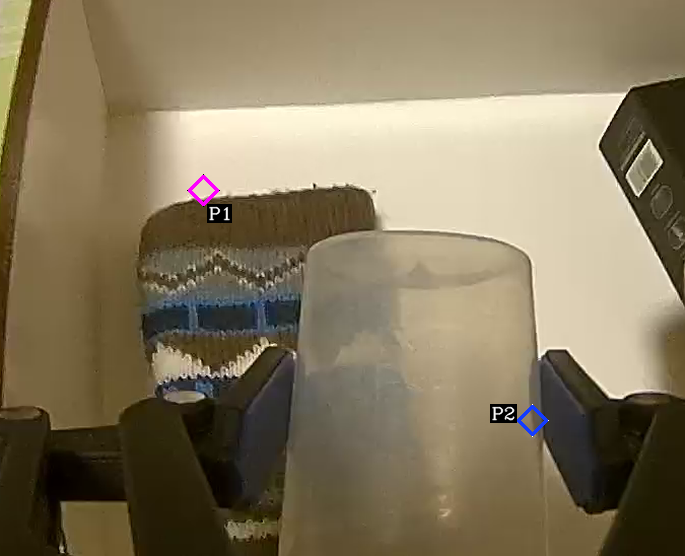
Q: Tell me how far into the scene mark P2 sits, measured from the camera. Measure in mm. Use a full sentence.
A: The camera's distance to mark P2 comes out to 132 mm.
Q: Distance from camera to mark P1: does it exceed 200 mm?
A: Yes.
